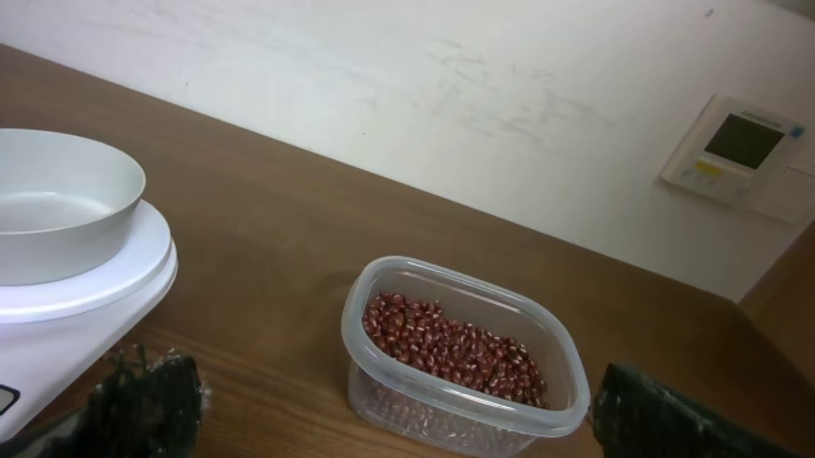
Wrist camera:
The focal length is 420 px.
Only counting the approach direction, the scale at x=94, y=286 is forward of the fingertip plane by 5.3 inches.
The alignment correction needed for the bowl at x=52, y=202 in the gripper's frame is 9.8 inches left and 1.3 inches down.
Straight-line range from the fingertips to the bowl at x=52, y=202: 12.6 inches.
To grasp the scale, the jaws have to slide left.
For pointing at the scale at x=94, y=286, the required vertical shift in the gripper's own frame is down.
